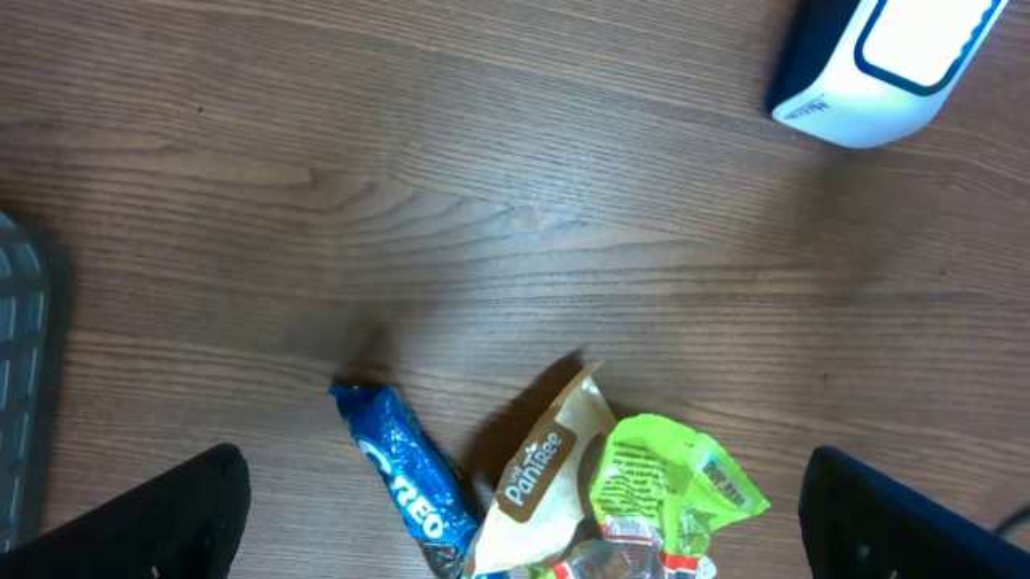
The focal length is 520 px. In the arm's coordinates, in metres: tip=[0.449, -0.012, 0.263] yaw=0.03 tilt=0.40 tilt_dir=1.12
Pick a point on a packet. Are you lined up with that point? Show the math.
Packet: pixel (416, 468)
Where the gripper would land: (439, 300)
Gap right in the image ≈ -0.018 m
Gap up in the image ≈ -0.102 m
Image right, in the arm's axes = (cos(yaw), sin(yaw)) = (cos(0.03), sin(0.03)) = (1.000, 0.030)
Image up, in the arm's axes = (-sin(yaw), cos(yaw)) = (-0.030, 1.000)
Move = gap right · image right + gap up · image up = -0.018 · (1.000, 0.030) + (-0.102) · (-0.030, 1.000) = (-0.015, -0.103) m
Goal = tip + move = (0.449, -0.012) + (-0.015, -0.103) = (0.434, -0.115) m
Length of the move = √((-0.015)² + (-0.103)²) = 0.104 m
Lined up (within 0.02 m)? 0.104 ≥ 0.02, so no
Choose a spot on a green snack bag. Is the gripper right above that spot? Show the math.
Green snack bag: pixel (673, 489)
Where the gripper would land: (439, 300)
Gap right in the image ≈ 0.133 m
Gap up in the image ≈ -0.106 m
Image right, in the arm's axes = (cos(yaw), sin(yaw)) = (cos(0.03), sin(0.03)) = (1.000, 0.030)
Image up, in the arm's axes = (-sin(yaw), cos(yaw)) = (-0.030, 1.000)
Move = gap right · image right + gap up · image up = 0.133 · (1.000, 0.030) + (-0.106) · (-0.030, 1.000) = (0.136, -0.102) m
Goal = tip + move = (0.449, -0.012) + (0.136, -0.102) = (0.585, -0.114) m
Length of the move = √(0.136² + (-0.102)²) = 0.170 m
Lined up (within 0.02 m)? 0.170 ≥ 0.02, so no
